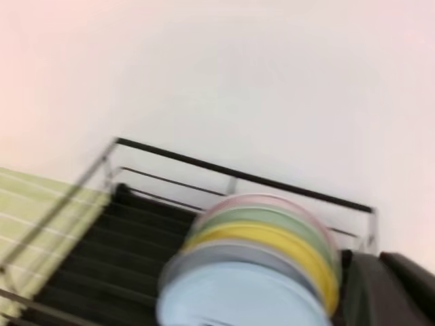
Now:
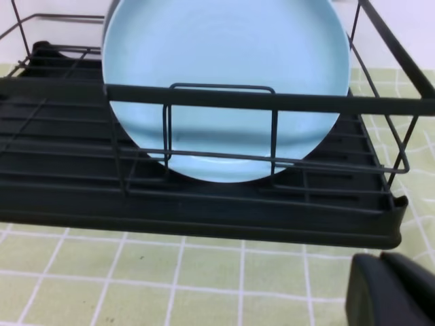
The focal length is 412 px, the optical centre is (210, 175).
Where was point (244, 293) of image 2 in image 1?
out of view
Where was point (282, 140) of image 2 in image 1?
out of view
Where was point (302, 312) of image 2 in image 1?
out of view
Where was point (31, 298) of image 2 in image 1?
out of view
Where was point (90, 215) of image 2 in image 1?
out of view
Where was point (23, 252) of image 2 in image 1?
out of view
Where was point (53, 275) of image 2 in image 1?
out of view
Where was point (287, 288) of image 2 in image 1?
out of view
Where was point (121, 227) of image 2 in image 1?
out of view
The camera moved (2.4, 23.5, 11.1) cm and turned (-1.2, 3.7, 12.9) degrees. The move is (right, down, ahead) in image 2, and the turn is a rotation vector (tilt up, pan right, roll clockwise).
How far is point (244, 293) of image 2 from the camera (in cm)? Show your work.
Match in image 1: out of view, so can't triangulate
Depth by eye: about 28.5 cm
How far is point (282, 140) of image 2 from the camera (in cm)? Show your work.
Match in image 1: out of view, so can't triangulate
Depth by eye: about 35.6 cm
